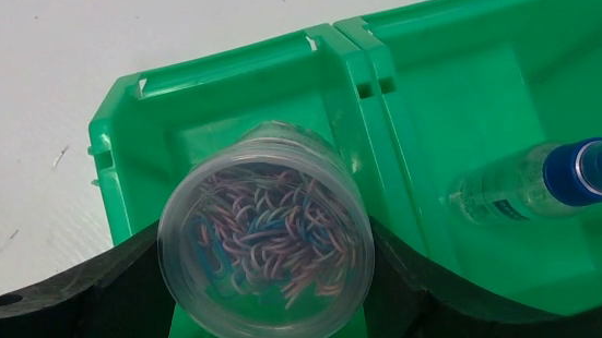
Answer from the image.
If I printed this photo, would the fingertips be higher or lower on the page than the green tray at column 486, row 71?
lower

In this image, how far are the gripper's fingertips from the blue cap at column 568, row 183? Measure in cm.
approximately 10.6 centimetres

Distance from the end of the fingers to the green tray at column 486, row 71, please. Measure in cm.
approximately 18.3 centimetres

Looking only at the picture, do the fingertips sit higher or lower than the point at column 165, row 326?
higher

